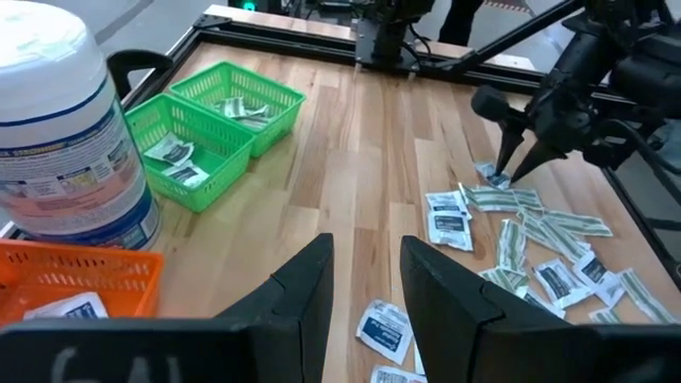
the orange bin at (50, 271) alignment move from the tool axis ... 27.4 centimeters to the left; 11.5 centimeters down.
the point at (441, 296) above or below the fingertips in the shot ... Below.
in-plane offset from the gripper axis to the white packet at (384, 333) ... 3.0 centimeters to the right; 18.6 centimeters down.
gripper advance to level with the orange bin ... 16.8 centimeters.
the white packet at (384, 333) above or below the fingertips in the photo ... Below.
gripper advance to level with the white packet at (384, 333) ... 17.4 centimeters.
